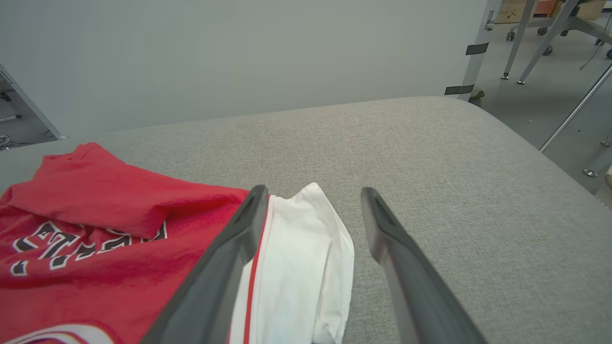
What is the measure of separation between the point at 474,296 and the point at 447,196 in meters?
0.094

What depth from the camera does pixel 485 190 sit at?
0.229 metres

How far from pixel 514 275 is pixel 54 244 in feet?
1.235

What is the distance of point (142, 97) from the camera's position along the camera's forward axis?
60.9 cm

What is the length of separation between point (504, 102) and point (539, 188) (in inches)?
49.67

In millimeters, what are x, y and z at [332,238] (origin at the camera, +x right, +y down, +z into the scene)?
(22, 57, 199)

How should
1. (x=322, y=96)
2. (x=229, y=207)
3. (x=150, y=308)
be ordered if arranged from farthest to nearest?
1. (x=322, y=96)
2. (x=229, y=207)
3. (x=150, y=308)

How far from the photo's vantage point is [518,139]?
0.302 metres

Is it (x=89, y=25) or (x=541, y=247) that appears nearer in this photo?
(x=541, y=247)

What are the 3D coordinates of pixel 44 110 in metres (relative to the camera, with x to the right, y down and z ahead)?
(-0.774, -0.182, 0.651)

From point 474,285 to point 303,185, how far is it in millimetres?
165

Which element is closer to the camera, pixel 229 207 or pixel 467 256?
pixel 467 256

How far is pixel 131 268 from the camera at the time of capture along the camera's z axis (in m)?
0.179

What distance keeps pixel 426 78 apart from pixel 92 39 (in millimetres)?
788

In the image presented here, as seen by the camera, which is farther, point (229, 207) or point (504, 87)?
point (504, 87)

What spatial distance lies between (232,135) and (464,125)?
0.334m

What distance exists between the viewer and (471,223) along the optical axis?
0.665ft

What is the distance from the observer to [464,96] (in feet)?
1.891

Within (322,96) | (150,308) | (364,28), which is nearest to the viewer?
(150,308)

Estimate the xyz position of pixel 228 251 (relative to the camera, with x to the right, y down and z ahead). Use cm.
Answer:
(-2.4, 2.4, 7.1)

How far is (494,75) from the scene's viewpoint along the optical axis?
1384mm

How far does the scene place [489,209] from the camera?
212 millimetres

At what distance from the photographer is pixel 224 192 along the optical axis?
22.6 cm
